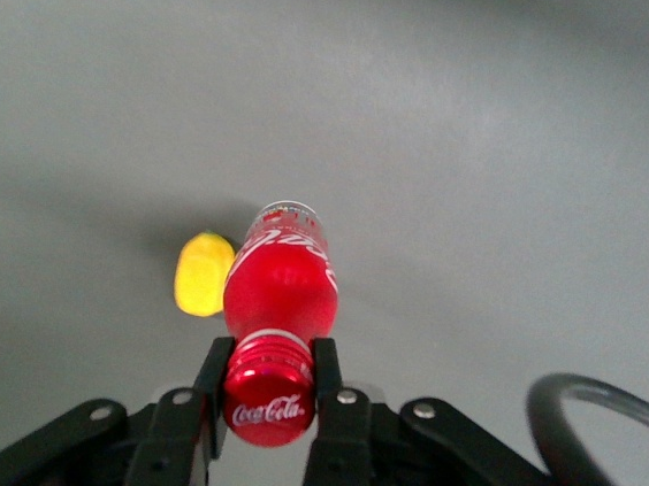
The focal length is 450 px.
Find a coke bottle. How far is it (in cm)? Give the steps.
Position in the image: (280, 287)
Opposite edges: (227, 324), (331, 324)
Apparent size = 331 - 227 = 104 px
Actual size: about 4.1 cm
Depth = focal length * actual size / apparent size = 450 * 4.1 / 104 = 17.7 cm
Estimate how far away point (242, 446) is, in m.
0.465
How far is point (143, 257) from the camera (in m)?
0.432
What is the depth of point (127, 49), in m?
0.401
